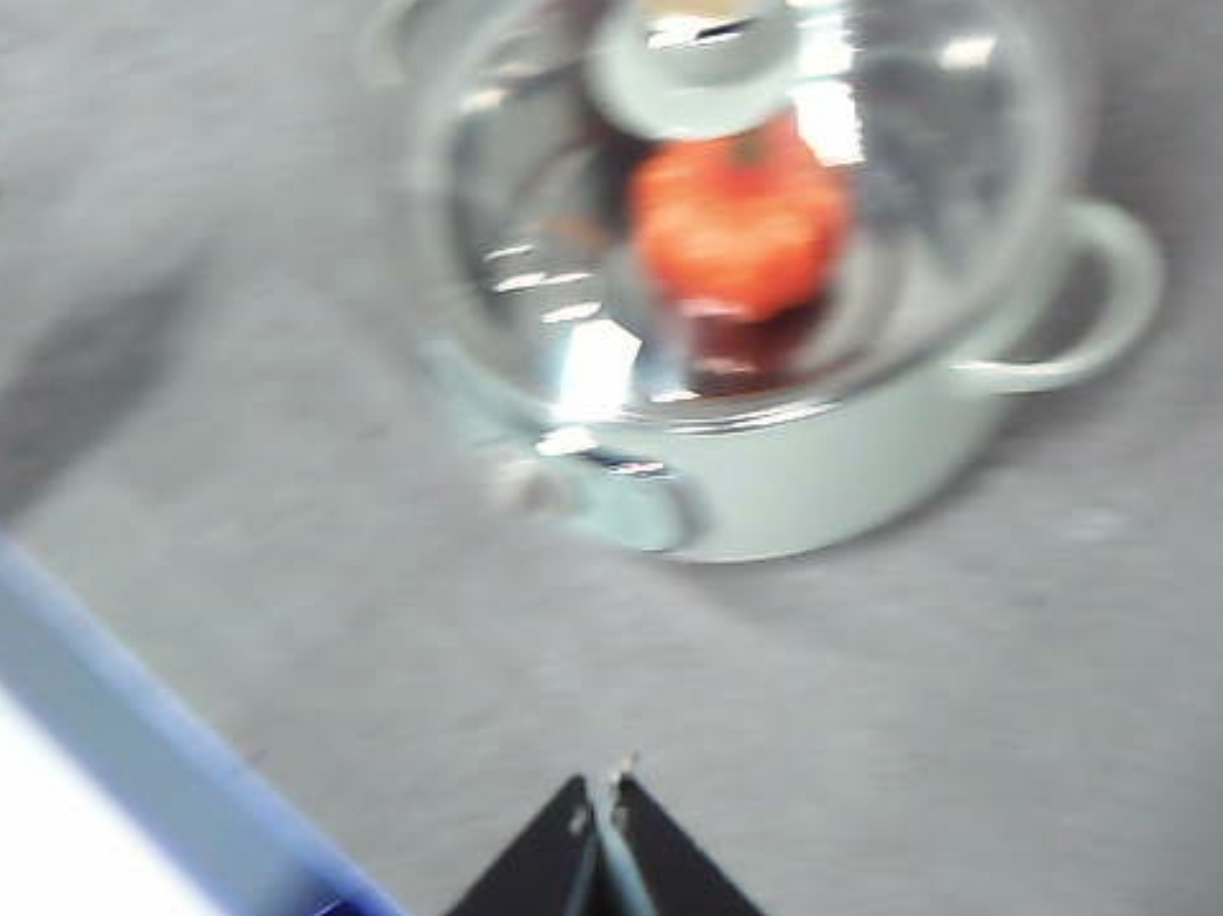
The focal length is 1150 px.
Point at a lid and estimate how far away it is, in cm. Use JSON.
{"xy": [720, 195], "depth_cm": 41.7}
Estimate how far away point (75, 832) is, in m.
0.495
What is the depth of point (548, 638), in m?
0.493
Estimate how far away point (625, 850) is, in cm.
10.8
